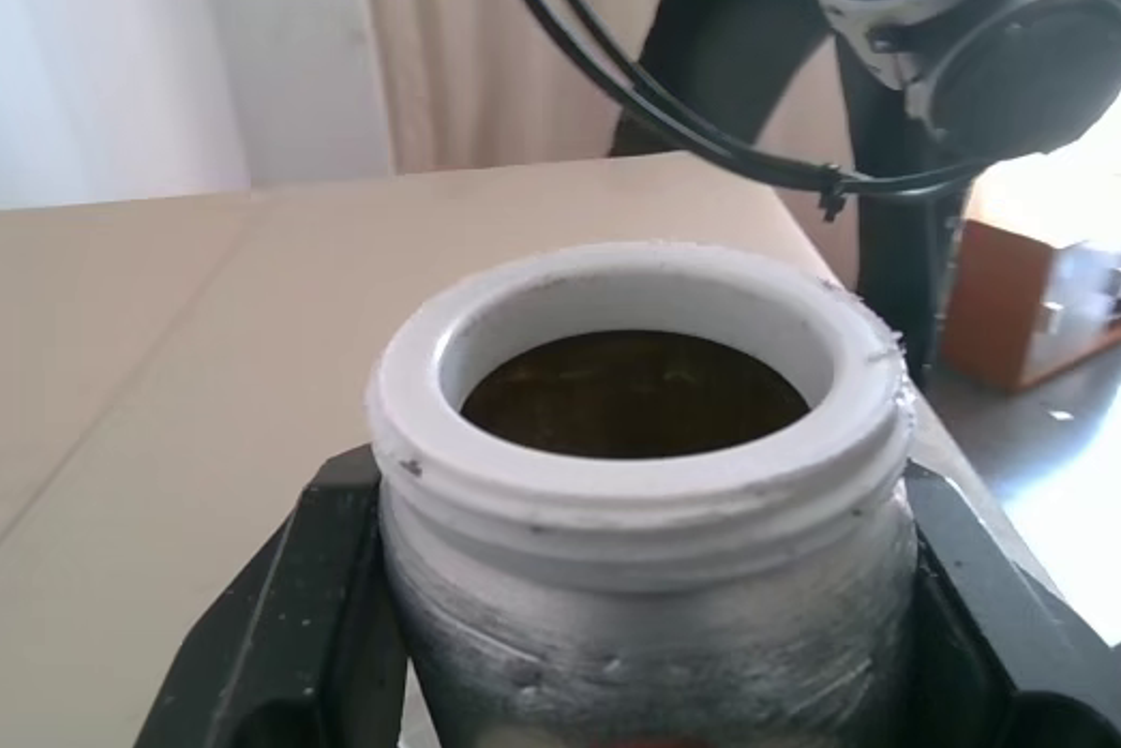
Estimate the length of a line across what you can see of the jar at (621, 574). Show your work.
Physical span ~ 4.2 cm
Opposite edges: (390, 577), (911, 572)
Span in pixels = sqrt((911 - 390)**2 + (577 - 572)**2) = 521 px
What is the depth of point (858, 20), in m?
0.265
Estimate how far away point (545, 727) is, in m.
0.064
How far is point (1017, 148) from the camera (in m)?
0.277
